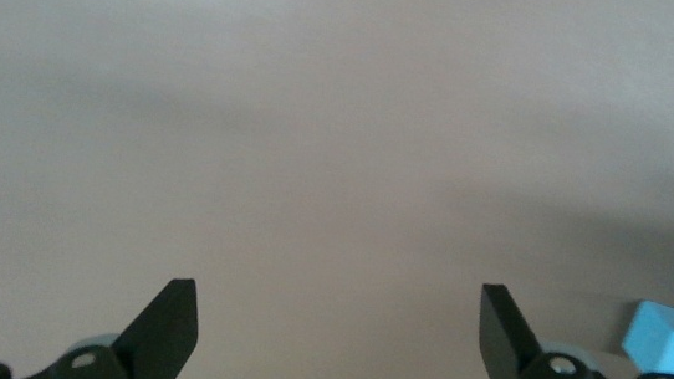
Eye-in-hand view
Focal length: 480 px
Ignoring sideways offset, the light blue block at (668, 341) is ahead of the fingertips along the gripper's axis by twenty-eight centimetres.
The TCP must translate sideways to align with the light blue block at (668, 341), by thirty centimetres to the right.
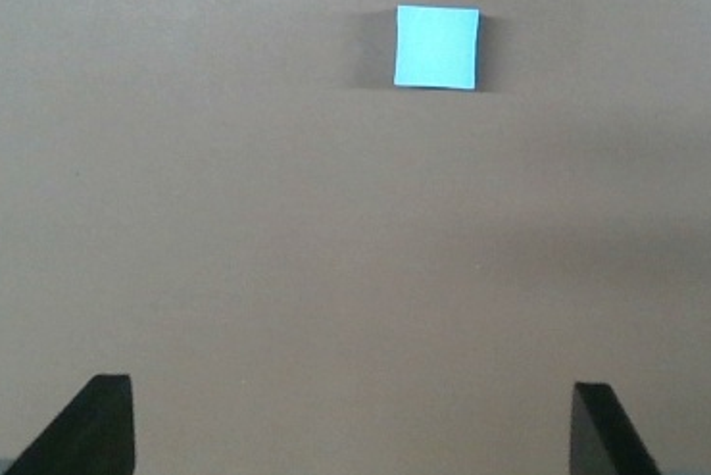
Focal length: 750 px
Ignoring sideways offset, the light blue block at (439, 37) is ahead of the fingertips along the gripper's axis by forty centimetres.
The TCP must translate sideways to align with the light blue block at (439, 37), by four centimetres to the right.
